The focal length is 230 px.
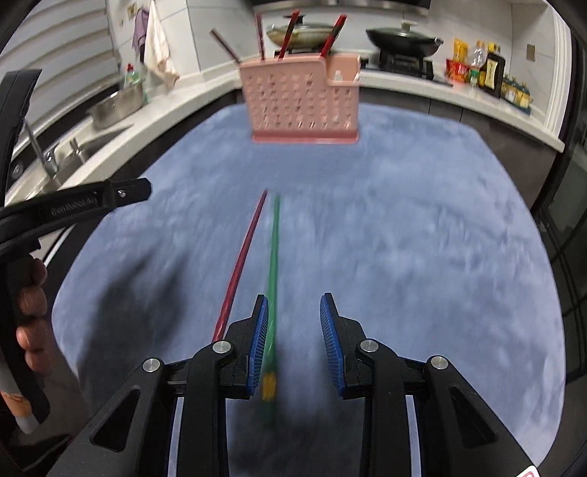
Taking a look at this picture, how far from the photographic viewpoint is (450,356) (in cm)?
14.0

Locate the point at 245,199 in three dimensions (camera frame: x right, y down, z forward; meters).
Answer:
(-0.059, -0.049, 0.286)

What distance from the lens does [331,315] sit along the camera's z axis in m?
0.100

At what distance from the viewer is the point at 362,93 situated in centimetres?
62.6

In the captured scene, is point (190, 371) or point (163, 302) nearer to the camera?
point (190, 371)

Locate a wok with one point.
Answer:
(303, 31)

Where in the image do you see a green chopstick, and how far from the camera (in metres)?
(275, 255), 0.224 metres

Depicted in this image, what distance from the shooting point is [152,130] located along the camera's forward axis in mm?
435

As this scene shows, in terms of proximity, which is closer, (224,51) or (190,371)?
(190,371)

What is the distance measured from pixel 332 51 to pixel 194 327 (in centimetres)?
133.8

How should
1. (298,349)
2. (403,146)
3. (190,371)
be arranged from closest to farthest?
(190,371) < (298,349) < (403,146)

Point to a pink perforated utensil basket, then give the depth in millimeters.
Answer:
[299,99], 314 millimeters

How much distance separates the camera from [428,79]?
23.29 inches

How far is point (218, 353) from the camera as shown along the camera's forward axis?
0.237ft

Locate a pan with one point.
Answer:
(402,38)

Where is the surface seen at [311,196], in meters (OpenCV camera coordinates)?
(0.021, -0.050, 0.276)

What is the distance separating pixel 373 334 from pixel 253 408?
0.353 ft

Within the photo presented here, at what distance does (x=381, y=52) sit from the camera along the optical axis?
72.6 cm

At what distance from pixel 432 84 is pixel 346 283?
759 millimetres

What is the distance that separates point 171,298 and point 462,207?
35.3 cm

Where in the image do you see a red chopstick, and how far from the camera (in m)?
(240, 262), 0.222 m

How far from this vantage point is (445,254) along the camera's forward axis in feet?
0.666
